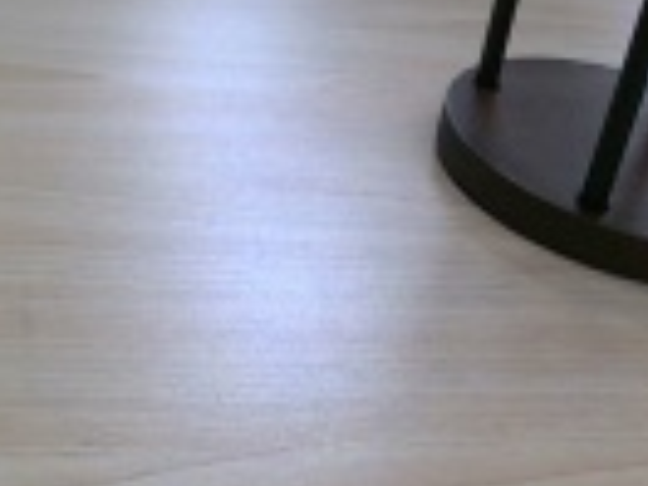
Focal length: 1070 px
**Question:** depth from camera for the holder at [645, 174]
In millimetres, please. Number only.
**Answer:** 278

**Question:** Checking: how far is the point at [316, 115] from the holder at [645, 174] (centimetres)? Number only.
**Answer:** 9.0

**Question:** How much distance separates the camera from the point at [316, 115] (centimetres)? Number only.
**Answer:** 30.2

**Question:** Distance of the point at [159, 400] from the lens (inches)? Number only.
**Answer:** 7.5

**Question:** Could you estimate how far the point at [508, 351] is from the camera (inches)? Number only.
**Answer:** 8.7

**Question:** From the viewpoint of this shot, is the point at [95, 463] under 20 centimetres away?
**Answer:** yes

